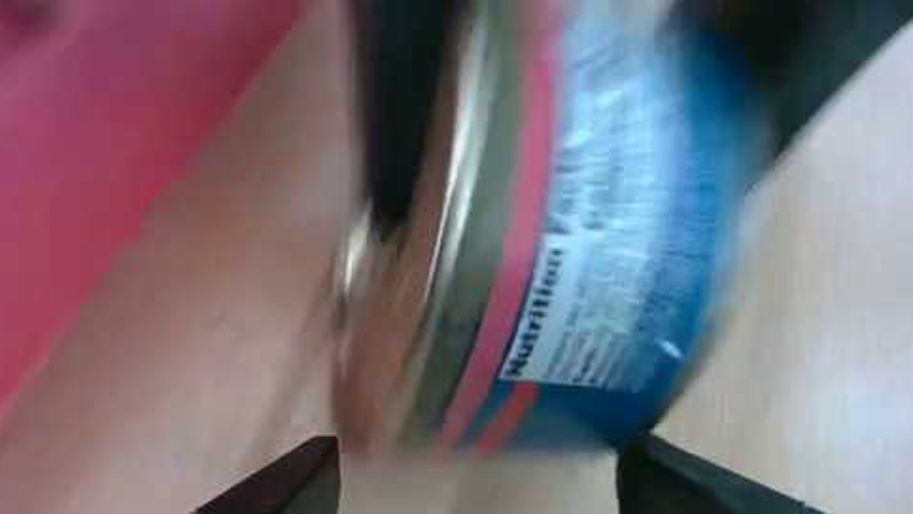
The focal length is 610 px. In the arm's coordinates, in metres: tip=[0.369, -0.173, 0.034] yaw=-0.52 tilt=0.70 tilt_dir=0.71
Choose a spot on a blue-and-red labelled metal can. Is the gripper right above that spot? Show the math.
Blue-and-red labelled metal can: at (564, 248)
Spot straight below the gripper: (473, 453)
Error right in the image ≈ -0.002 m
Error up in the image ≈ 0.021 m
Image right, in the arm's axes = (cos(yaw), sin(yaw)) = (cos(-0.52), sin(-0.52)) = (0.868, -0.497)
Image up, in the arm's axes = (-sin(yaw), cos(yaw)) = (0.497, 0.868)
Move = error right × image right + error up × image up = -0.002 × (0.868, -0.497) + 0.021 × (0.497, 0.868) = (0.009, 0.019) m
New position = tip + move = (0.369, -0.173) + (0.009, 0.019) = (0.378, -0.154) m
Distance to move = √(0.009² + 0.019²) = 0.021 m
Lined up (within 0.02 m)? 0.021 ≥ 0.02, so no
